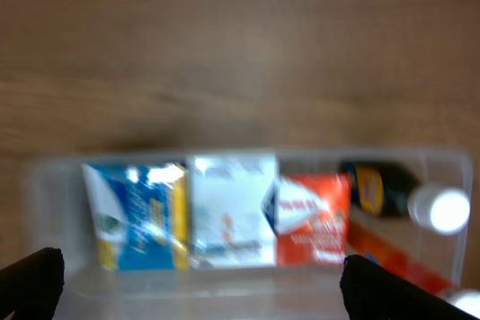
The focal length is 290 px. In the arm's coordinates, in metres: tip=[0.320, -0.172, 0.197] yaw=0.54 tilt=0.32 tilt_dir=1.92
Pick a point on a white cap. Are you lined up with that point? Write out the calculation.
White cap: at (439, 202)
Where the gripper would land: (189, 176)
Error right in the image ≈ 0.166 m
Error up in the image ≈ -0.005 m
Image right, in the arm's axes = (cos(yaw), sin(yaw)) = (cos(0.54), sin(0.54)) = (0.858, 0.514)
Image up, in the arm's axes = (-sin(yaw), cos(yaw)) = (-0.514, 0.858)
Move = error right × image right + error up × image up = 0.166 × (0.858, 0.514) + (-0.005) × (-0.514, 0.858) = (0.145, 0.081) m
Target = tip + move = (0.320, -0.172) + (0.145, 0.081) = (0.465, -0.091) m
Distance to move = √(0.145² + 0.081²) = 0.166 m
Lined up (within 0.02 m)? 0.166 ≥ 0.02, so no
